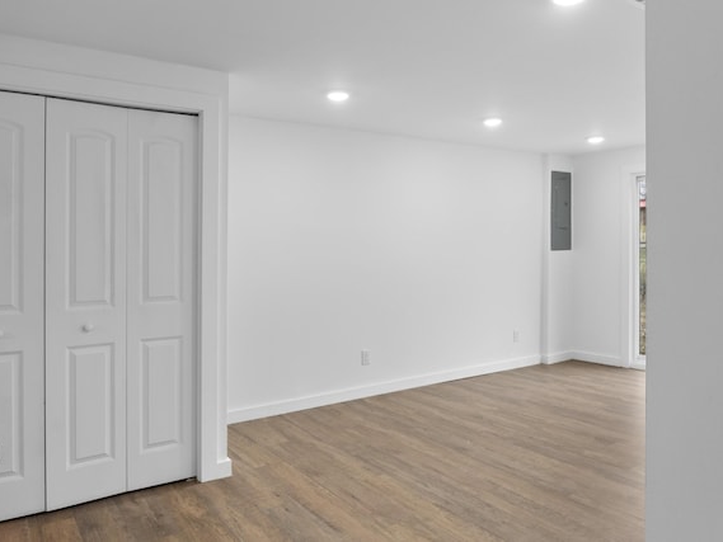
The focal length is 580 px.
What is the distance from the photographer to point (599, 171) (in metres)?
6.49

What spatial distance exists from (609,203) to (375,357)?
10.6ft

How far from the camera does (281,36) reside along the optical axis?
9.35 feet

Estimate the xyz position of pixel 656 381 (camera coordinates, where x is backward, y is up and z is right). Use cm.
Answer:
(-69, -13, 35)

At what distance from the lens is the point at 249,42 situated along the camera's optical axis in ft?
9.61

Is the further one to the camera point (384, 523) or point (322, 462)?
point (322, 462)

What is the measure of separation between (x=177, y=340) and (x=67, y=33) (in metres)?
1.69

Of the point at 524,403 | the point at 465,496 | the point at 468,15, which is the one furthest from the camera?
the point at 524,403

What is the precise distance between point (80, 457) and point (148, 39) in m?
2.19

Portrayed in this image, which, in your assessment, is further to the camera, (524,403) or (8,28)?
(524,403)

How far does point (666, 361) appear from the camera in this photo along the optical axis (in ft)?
2.23

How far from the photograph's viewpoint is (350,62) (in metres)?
3.25

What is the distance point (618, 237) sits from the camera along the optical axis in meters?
6.33

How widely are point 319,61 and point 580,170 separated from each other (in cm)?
445

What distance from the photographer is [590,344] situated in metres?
6.65

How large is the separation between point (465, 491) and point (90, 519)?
195cm

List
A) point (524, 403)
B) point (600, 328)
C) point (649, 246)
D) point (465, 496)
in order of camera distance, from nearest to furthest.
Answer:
point (649, 246) < point (465, 496) < point (524, 403) < point (600, 328)

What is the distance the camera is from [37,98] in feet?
9.52

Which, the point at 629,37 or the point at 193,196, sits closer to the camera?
the point at 629,37

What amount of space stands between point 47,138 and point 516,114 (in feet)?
10.8

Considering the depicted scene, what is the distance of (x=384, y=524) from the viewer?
2.80 metres

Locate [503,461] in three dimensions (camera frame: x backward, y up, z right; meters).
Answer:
(-3.64, -1.20, 0.90)

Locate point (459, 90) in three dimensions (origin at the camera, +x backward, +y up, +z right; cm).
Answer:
(-382, 120, 65)
